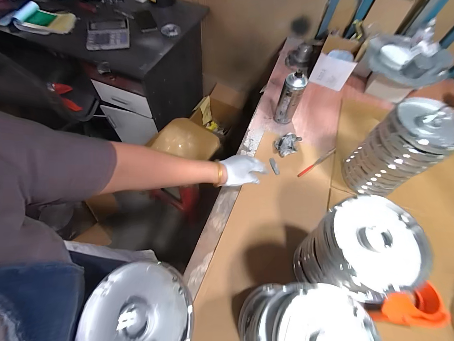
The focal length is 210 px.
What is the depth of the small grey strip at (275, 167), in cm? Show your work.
Edges: (270, 158), (277, 175)
Real span ≈ 5.5 cm
Span in pixels = √((277 − 270)² + (175 − 158)²) = 18 px
Distance from the camera = focal length × real span / span in pixels = 210 × 5.5 / 18 = 64.2 cm
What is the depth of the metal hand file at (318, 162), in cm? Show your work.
Edges: (297, 176), (335, 149)
Real span ≈ 14.4 cm
Span in pixels = √((335 − 297)² + (176 − 149)²) = 47 px
Distance from the camera = focal length × real span / span in pixels = 210 × 14.4 / 47 = 64.3 cm
